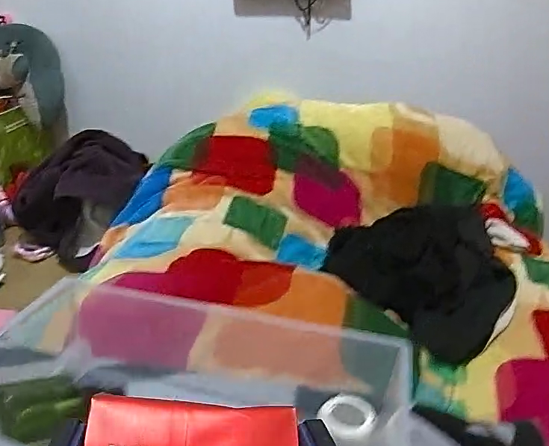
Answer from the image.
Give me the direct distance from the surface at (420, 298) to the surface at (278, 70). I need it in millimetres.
1264 mm
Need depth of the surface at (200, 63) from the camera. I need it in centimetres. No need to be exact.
170 cm
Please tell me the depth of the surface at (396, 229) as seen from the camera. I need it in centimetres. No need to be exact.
75 cm
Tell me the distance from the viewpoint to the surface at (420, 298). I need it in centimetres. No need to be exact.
63 cm
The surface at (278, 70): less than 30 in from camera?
Nope
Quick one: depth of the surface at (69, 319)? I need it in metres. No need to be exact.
0.33 m
